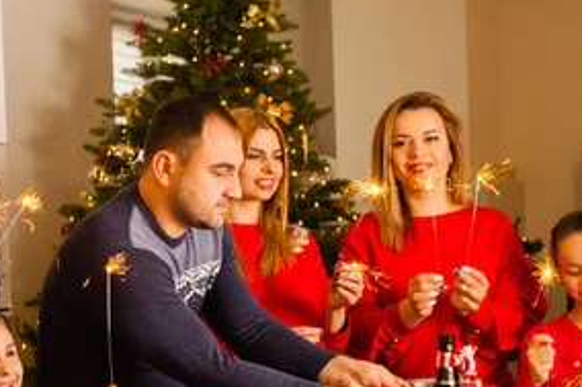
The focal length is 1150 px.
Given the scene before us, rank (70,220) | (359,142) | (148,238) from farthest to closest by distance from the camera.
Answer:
1. (359,142)
2. (70,220)
3. (148,238)

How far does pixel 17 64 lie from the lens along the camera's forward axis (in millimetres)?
4996

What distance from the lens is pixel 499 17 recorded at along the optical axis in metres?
7.27

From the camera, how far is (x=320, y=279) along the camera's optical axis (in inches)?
135

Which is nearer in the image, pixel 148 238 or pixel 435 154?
pixel 148 238

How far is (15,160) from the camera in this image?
4.93 m

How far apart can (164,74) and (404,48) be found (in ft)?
7.58

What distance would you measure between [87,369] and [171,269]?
0.29 meters

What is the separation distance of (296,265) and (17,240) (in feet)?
6.34

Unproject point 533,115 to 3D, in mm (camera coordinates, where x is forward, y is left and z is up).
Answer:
(7186, -1478, 471)

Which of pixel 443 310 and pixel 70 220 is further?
pixel 70 220

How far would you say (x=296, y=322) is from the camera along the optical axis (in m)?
3.32

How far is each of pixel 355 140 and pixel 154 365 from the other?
466 centimetres

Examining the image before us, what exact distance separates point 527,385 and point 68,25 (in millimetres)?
3171

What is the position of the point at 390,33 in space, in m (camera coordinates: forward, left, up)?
(6.86, -0.58, 0.93)

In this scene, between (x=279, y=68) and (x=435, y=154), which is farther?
(x=279, y=68)

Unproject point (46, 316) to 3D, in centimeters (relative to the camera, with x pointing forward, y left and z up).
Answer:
(247, 54, -27)

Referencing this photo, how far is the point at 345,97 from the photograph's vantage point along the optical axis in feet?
22.8

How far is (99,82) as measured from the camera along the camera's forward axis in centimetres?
555

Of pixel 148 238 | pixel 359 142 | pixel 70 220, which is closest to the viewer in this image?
pixel 148 238

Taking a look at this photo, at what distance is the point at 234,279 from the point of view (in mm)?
2857

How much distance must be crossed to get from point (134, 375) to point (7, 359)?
0.90 ft

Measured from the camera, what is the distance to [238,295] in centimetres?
285
